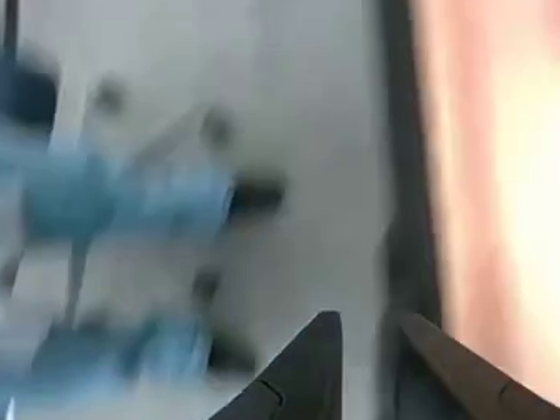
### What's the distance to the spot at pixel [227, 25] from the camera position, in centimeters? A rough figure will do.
About 130 cm.

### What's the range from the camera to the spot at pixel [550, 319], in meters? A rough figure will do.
0.19 m, roughly.

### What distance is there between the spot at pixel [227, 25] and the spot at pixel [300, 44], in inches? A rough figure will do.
Somewhere around 8 in.

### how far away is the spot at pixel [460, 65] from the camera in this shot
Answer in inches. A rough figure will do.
I'd say 9 in.

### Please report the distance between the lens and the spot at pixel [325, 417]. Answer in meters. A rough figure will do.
About 0.06 m.

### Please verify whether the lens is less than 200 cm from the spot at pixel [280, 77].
Yes.

